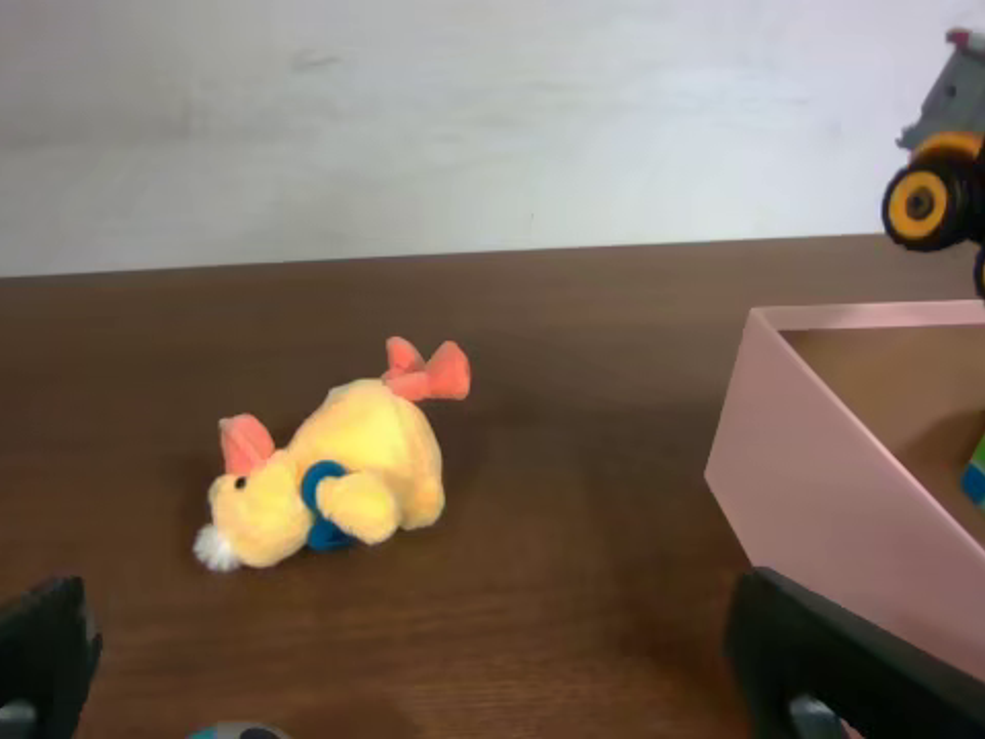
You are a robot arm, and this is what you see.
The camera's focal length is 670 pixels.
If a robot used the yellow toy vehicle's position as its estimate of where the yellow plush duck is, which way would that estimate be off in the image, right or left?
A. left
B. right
B
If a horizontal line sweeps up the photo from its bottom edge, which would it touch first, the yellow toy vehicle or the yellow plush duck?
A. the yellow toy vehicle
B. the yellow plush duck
B
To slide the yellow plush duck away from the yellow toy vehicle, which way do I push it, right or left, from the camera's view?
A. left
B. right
A
